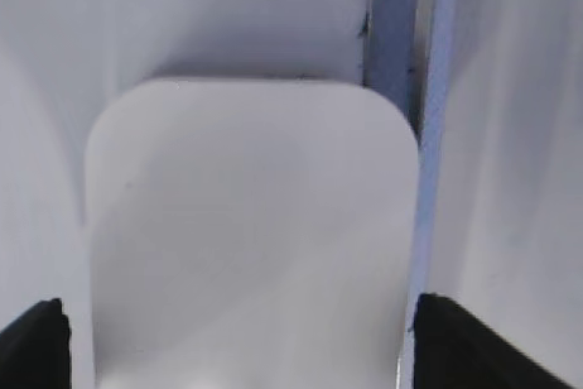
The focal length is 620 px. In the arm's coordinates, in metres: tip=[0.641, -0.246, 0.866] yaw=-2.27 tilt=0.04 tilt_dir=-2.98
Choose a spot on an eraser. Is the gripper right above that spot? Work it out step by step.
Eraser: at (250, 270)
Where the gripper would land: (240, 337)
Gap right in the image ≈ 0.002 m
Gap up in the image ≈ 0.015 m
Image right, in the arm's axes = (cos(yaw), sin(yaw)) = (cos(-2.27), sin(-2.27)) = (-0.644, -0.765)
Image up, in the arm's axes = (-sin(yaw), cos(yaw)) = (0.765, -0.644)
Move = gap right · image right + gap up · image up = 0.002 · (-0.644, -0.765) + 0.015 · (0.765, -0.644) = (0.010, -0.011) m
New position = tip + move = (0.641, -0.246) + (0.010, -0.011) = (0.651, -0.257) m
Length of the move = √(0.010² + (-0.011)²) = 0.015 m
Lined up (within 0.02 m)? 0.015 < 0.02, so yes
